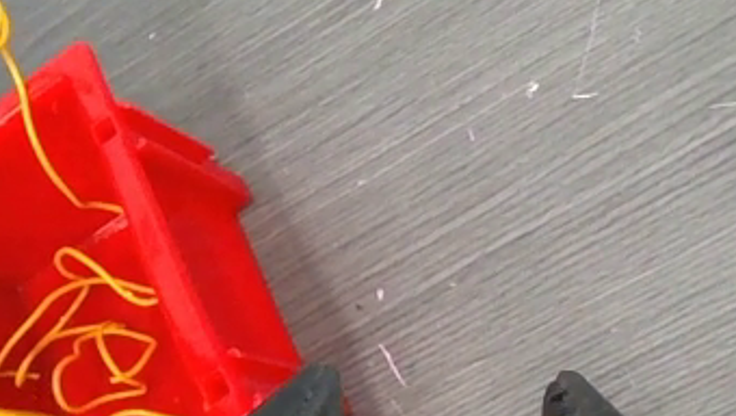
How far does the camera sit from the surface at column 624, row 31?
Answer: Estimated at 30.9 centimetres.
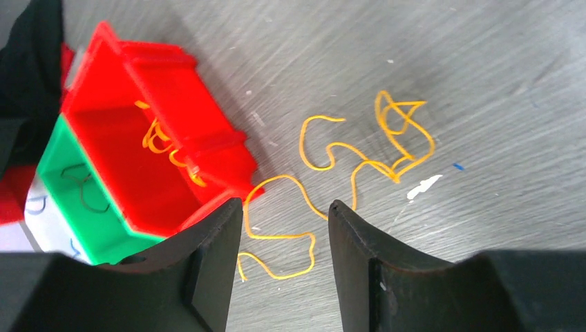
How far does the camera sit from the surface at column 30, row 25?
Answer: Estimated at 38.5 centimetres.
